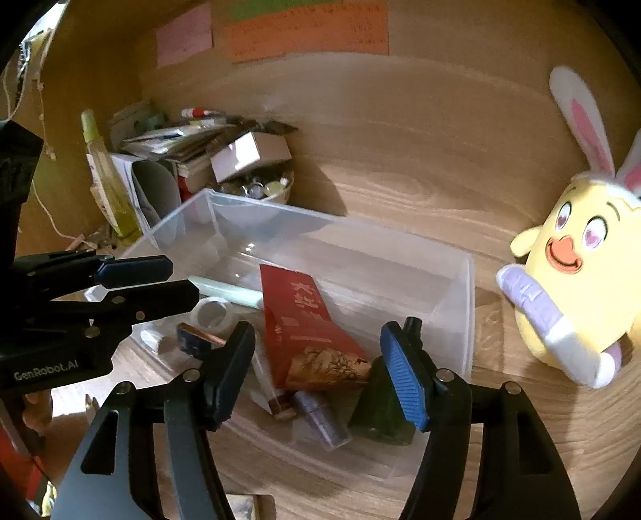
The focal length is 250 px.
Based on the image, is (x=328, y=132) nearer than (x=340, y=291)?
No

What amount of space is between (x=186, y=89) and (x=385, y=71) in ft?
1.014

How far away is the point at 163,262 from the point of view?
14.8 centimetres

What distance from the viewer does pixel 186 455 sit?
0.041m

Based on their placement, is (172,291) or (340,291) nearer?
(172,291)

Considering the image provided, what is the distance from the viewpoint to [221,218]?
0.249 meters

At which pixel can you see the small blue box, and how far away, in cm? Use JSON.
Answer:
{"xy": [192, 339], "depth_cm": 16.3}

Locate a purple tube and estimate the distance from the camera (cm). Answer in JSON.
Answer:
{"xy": [324, 415], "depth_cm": 13.4}

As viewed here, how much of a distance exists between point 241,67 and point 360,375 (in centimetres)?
36.4

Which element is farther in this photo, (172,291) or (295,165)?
(295,165)

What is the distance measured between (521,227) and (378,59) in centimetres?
24.6

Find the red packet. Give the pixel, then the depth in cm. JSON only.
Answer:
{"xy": [308, 332], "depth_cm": 15.0}

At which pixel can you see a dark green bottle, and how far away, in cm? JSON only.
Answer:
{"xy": [381, 408], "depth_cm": 12.1}

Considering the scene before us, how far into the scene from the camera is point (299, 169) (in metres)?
0.312

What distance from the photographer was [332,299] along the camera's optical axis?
22.8 centimetres

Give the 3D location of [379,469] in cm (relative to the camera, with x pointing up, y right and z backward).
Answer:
(-13.7, 4.3, -12.0)

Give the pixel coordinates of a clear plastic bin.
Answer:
[460,303]

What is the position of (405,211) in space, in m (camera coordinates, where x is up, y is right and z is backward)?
(0.066, 0.110, -0.285)

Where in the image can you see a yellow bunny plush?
[577,280]

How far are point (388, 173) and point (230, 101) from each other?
0.793 feet

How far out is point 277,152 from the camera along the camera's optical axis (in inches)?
10.73

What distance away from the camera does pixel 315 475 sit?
0.119 m

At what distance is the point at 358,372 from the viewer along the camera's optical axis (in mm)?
137
